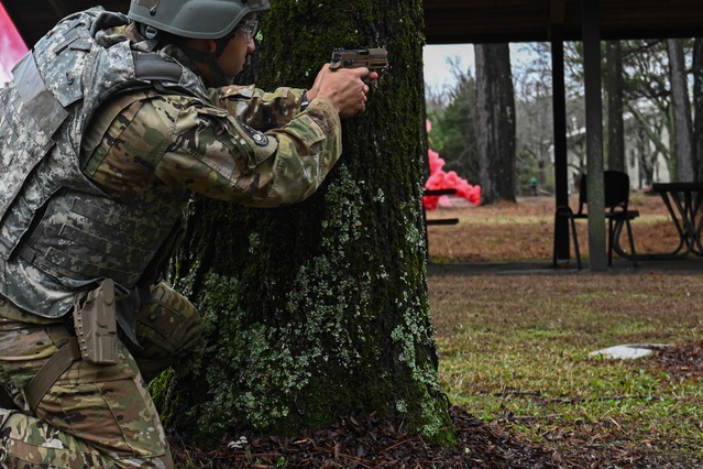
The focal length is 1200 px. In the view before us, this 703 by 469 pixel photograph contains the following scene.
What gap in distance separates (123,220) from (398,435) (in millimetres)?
1049

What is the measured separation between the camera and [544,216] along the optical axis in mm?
22543

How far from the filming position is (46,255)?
124 inches

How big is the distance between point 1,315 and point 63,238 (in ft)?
0.91

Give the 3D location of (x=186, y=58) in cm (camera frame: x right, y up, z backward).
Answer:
(-46, 49, -328)

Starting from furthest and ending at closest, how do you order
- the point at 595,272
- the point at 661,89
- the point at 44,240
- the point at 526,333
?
the point at 661,89 > the point at 595,272 > the point at 526,333 > the point at 44,240

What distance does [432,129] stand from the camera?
42885 mm

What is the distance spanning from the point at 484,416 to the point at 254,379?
4.56 feet

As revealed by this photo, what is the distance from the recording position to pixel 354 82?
133 inches

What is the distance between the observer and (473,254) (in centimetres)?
1541

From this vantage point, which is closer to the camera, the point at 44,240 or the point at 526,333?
the point at 44,240

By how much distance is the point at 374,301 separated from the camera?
3617mm

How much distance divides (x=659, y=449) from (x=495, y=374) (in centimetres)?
170

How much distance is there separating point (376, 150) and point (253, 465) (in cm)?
100

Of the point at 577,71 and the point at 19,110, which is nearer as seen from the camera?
the point at 19,110

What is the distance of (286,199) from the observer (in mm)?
3165

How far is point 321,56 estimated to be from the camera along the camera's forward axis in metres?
3.61

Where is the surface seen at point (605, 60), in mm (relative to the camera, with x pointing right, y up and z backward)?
(7195, 4940, -33883)

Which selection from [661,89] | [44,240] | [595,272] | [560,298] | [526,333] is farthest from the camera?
[661,89]

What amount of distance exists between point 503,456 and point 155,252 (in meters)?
1.24

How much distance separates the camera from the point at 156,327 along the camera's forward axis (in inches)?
139

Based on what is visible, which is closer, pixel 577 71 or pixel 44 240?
pixel 44 240

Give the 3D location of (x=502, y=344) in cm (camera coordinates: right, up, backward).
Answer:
(87, -63, -700)
